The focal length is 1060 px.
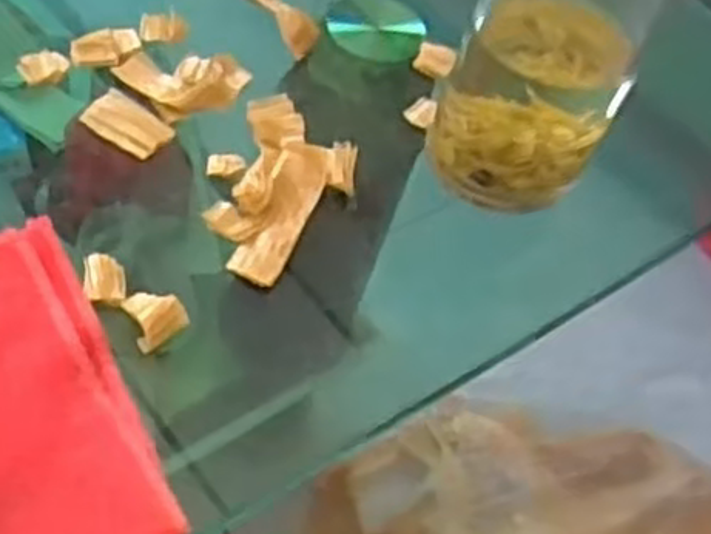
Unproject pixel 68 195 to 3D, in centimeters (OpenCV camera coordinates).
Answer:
(-21.1, -5.3, 75.3)

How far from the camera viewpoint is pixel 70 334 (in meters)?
0.40

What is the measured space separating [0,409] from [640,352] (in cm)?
71.6

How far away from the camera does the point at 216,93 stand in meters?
0.50

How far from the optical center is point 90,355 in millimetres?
402

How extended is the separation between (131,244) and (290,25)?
210 millimetres

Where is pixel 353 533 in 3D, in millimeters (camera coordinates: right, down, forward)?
(-6, 197, 806)

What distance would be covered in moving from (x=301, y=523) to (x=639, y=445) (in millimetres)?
275

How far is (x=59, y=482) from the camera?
1.216 ft

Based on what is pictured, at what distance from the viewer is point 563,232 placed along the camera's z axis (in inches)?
37.70

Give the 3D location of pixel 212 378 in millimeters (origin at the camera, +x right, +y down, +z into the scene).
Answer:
(-101, 77, 729)

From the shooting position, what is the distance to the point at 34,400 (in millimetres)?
386

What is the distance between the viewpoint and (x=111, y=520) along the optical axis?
1.196 ft

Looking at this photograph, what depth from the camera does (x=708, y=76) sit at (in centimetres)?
67.9

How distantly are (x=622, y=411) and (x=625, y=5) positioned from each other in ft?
1.95

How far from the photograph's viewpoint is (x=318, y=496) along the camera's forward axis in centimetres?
85.9

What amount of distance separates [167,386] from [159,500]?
0.33 meters
